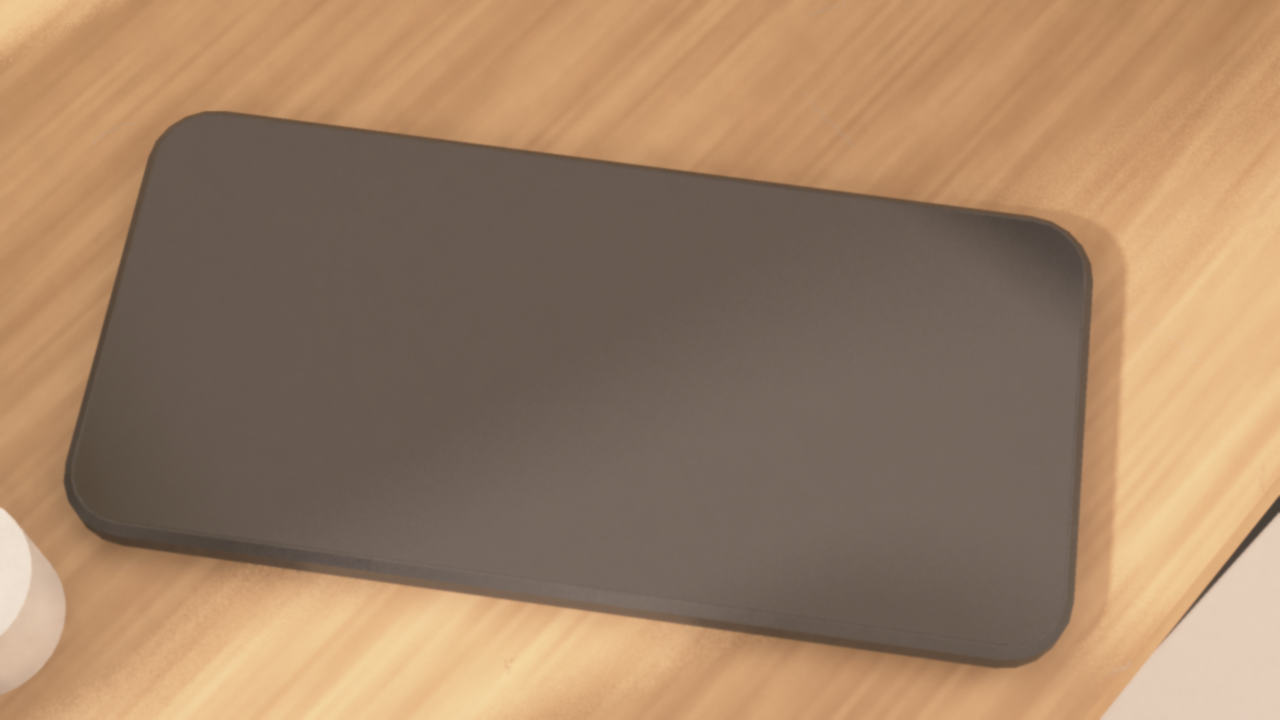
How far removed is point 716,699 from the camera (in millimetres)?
320

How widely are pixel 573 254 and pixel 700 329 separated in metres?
0.025

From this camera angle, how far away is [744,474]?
0.326m

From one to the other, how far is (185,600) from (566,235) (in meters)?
0.086

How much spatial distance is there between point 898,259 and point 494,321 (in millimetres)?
68

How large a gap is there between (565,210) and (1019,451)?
0.279 ft

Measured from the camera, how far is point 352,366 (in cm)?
33.3

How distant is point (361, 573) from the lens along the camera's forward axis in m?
0.323

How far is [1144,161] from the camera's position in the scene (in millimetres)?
359

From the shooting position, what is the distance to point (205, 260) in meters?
0.340

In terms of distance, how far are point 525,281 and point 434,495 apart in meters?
0.040

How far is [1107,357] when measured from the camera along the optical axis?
0.344 m

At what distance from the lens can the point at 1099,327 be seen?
0.346 m

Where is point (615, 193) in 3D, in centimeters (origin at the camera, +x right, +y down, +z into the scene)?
(-0.4, -2.8, 34.6)

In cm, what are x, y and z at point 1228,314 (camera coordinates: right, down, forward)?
(10.0, -0.8, 34.8)

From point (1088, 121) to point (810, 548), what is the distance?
98 millimetres

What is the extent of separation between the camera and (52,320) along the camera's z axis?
0.345 metres

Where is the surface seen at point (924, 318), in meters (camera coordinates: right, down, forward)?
(0.047, -0.007, 0.338)
